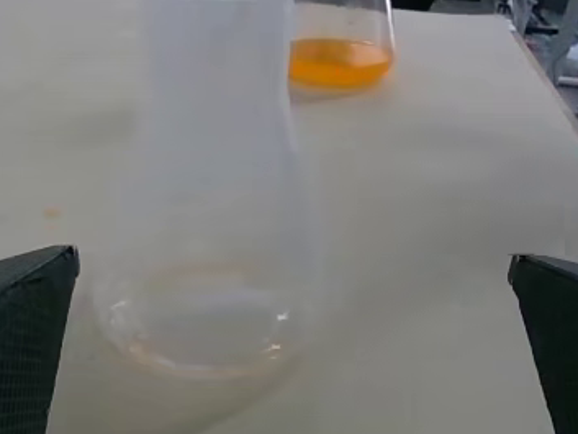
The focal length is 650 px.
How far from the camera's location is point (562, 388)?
0.290 ft

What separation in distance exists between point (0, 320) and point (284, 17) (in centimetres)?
12.0

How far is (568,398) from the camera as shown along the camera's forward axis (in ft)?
0.284

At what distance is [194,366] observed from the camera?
0.211 m

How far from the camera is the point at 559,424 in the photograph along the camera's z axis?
0.294 feet

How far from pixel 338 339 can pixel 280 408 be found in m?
0.039

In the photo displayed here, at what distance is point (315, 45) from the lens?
0.437m

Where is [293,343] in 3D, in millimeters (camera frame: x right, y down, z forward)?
(1, 44, 224)

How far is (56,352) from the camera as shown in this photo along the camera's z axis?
0.295 ft

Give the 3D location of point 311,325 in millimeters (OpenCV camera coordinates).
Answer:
(8, 39, 234)

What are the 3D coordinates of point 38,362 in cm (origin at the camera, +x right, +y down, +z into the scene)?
(-3.2, 1.9, 8.1)

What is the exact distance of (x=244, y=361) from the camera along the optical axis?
8.47 inches

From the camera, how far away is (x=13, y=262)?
0.088 metres

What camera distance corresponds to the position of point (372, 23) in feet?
1.437
